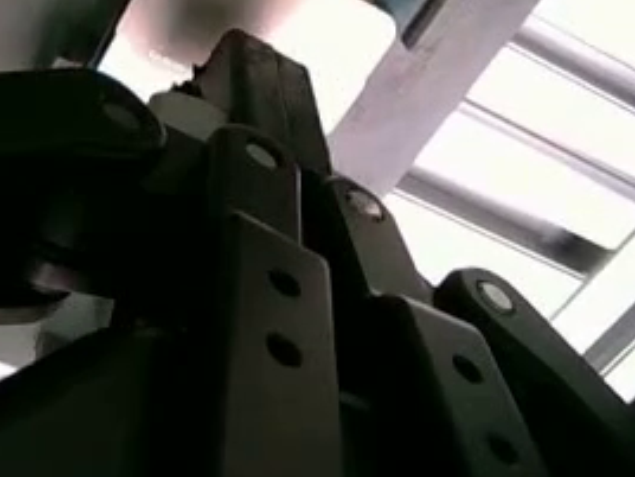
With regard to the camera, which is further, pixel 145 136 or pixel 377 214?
pixel 377 214

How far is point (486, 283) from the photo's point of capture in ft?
0.431

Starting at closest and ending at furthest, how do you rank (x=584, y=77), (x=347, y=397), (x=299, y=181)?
(x=347, y=397), (x=299, y=181), (x=584, y=77)

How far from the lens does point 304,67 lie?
16.2cm

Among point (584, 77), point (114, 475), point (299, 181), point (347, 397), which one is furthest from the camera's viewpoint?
point (584, 77)

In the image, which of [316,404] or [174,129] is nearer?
[316,404]

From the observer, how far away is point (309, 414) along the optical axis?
0.081 meters

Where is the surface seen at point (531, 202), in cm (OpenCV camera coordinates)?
(4.7, -0.8, 21.6)

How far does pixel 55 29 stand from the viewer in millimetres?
170

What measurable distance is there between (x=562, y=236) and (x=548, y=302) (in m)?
0.019

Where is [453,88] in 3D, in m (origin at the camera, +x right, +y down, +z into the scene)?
(0.026, -0.029, 0.187)

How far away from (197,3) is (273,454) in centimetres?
9.8

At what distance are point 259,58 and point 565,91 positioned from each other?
7.4cm

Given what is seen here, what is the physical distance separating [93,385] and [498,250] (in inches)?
6.07

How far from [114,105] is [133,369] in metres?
0.045

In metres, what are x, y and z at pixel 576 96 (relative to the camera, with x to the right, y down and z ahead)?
(0.053, -0.030, 0.199)

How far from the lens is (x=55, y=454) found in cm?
7.3

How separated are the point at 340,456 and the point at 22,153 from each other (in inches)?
1.88

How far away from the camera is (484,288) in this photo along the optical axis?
0.424 ft

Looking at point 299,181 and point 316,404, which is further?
point 299,181

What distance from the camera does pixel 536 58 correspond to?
192 millimetres

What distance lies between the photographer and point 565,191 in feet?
0.707

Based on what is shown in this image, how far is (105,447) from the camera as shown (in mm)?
76
